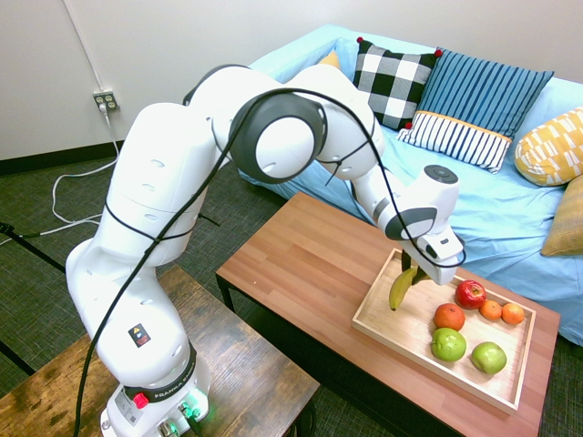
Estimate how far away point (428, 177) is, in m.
0.72
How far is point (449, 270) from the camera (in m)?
0.81
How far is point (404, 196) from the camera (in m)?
0.73
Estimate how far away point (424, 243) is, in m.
0.81
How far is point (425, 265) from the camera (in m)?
0.86
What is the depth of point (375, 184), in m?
0.77
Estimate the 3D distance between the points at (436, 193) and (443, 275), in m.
0.20
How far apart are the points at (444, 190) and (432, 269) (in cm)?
21.5
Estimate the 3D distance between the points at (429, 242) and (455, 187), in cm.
13.8
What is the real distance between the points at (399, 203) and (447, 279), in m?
0.24
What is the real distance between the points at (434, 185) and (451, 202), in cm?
6.0
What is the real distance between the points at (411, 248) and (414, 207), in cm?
21.3
